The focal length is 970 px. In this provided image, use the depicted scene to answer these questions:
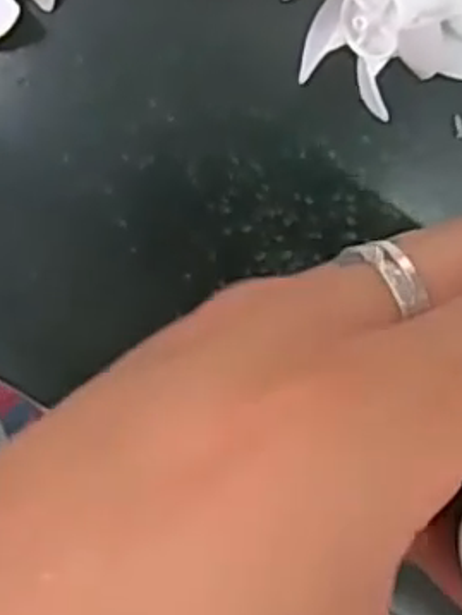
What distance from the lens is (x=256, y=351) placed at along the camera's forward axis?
140 millimetres

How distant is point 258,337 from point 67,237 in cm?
11.7

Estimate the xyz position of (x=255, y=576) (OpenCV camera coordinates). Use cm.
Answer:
(0.3, 3.5, 12.7)

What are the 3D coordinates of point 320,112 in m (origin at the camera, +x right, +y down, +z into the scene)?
(0.023, -0.050, 0.245)

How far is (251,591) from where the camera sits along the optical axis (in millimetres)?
127

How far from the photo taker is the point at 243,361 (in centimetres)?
13.9

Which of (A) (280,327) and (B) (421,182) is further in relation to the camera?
(B) (421,182)

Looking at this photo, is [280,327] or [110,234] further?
[110,234]

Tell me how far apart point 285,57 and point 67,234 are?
2.80 inches

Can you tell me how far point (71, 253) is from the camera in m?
0.247

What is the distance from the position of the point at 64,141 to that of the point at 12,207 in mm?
21

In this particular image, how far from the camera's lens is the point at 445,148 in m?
0.246

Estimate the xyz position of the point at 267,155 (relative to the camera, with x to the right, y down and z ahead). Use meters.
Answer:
(0.009, -0.039, 0.247)

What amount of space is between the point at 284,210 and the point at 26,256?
6.7 cm

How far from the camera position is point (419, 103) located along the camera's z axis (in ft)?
0.797

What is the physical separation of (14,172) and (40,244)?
20 mm

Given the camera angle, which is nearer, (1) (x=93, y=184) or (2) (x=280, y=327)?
(2) (x=280, y=327)

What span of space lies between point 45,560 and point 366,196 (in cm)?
14.2

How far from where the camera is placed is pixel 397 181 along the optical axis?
9.77 inches

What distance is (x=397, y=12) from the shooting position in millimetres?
220

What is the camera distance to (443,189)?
0.815ft
